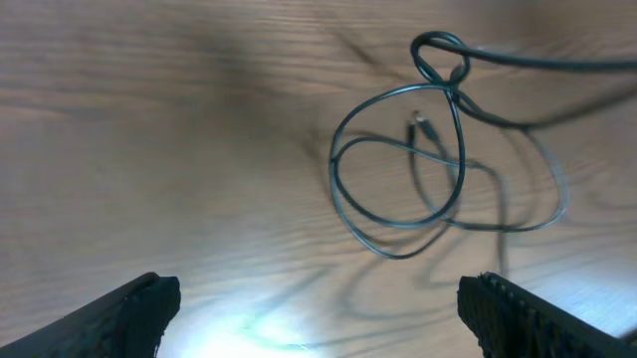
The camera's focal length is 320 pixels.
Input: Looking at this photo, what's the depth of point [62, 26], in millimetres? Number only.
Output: 288
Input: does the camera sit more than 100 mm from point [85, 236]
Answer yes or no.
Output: yes
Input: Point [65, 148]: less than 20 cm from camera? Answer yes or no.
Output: no
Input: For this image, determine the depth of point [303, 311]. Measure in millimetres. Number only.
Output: 310
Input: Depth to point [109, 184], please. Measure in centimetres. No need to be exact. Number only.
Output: 28
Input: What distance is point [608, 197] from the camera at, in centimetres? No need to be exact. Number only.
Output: 47
